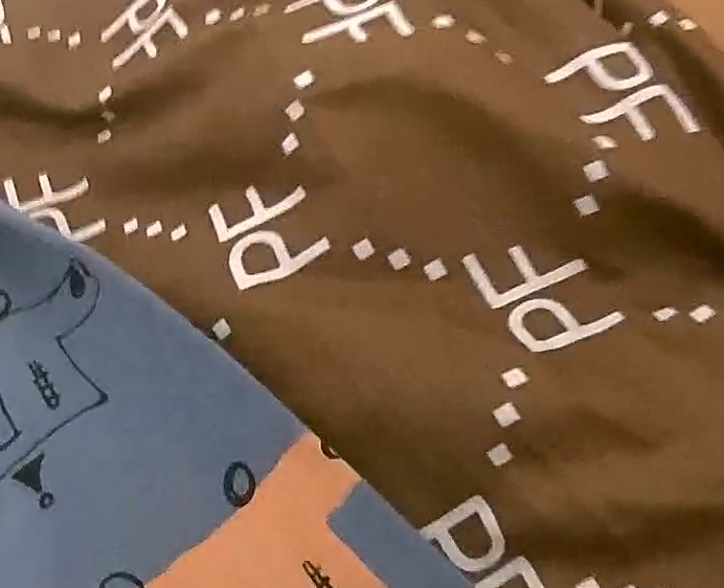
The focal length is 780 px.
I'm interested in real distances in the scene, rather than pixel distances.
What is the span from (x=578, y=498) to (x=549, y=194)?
0.238 ft

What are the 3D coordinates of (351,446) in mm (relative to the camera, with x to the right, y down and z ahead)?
(-3, 34, 174)

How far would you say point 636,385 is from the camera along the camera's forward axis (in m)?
0.162

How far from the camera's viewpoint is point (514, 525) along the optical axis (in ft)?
0.519

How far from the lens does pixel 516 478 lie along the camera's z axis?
0.162 m

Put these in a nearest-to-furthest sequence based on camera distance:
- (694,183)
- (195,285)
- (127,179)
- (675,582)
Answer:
(675,582), (694,183), (195,285), (127,179)

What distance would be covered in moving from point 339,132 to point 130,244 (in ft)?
0.201

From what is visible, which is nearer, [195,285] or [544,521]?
[544,521]

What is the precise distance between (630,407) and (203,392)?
91mm

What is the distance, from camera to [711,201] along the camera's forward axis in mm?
170

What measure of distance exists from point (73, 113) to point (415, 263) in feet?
0.399

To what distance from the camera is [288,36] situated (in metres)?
0.210

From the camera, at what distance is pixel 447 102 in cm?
19.2

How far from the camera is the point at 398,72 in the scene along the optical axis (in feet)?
0.643

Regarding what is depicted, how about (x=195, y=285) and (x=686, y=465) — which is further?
(x=195, y=285)

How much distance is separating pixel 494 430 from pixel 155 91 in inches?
5.58

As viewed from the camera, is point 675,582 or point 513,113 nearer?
point 675,582

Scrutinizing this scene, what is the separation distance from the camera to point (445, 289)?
183 mm

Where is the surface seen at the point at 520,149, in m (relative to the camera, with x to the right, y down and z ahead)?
(0.037, -0.036, 0.186)

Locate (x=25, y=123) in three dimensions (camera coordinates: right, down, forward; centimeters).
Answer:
(-10.8, -5.8, 23.0)

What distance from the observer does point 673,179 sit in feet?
0.570

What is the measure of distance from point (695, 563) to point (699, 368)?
4.3 centimetres

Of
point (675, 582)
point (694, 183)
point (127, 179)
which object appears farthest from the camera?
point (127, 179)
